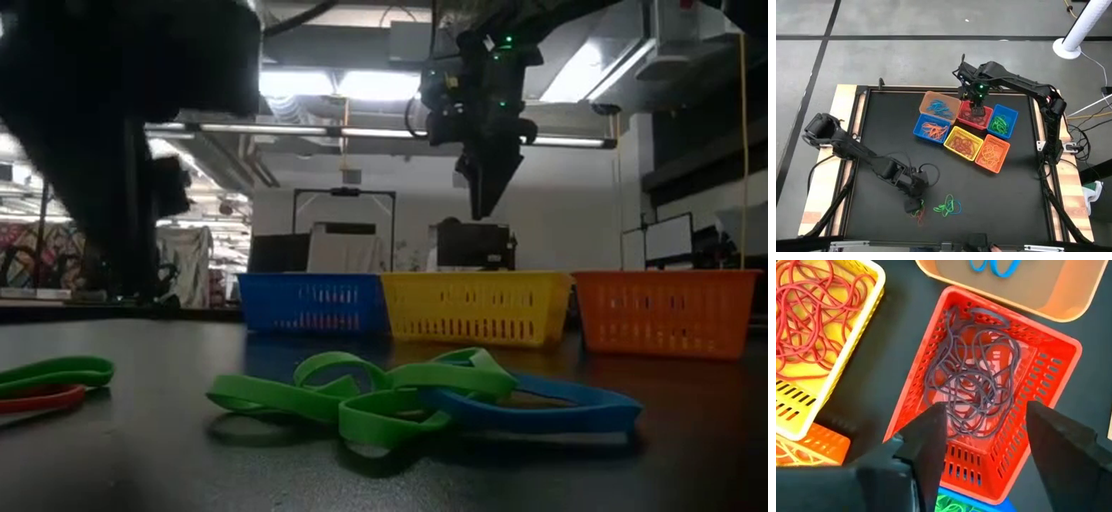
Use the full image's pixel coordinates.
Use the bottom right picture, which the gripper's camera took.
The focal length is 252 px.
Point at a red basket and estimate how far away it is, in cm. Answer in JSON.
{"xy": [1052, 373], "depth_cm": 20.9}
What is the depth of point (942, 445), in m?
0.096
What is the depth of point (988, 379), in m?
0.244
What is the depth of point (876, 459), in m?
0.061
